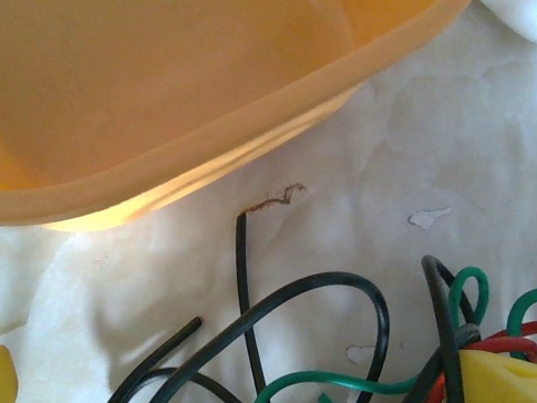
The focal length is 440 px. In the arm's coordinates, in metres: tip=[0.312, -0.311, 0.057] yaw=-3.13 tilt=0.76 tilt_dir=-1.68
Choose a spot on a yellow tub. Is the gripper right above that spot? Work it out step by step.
Yellow tub: pixel (63, 81)
Where the gripper would land: (213, 363)
Gap right in the picture ~ -0.054 m
Gap up in the picture ~ 0.092 m
Picture right, in the arm's axes = (cos(yaw), sin(yaw)) = (cos(-3.13), sin(-3.13)) = (-1.000, -0.012)
Picture up, in the arm's axes = (-sin(yaw), cos(yaw)) = (0.012, -1.000)
Move = gap right * picture right + gap up * picture up = -0.054 * (-1.000, -0.012) + 0.092 * (0.012, -1.000) = (0.055, -0.091) m
Goal = tip + move = (0.312, -0.311) + (0.055, -0.091) = (0.367, -0.402) m
Distance to move = sqrt(0.055**2 + (-0.091)**2) = 0.106 m
Lined up (within 0.02 m)? 0.106 >= 0.02, so no
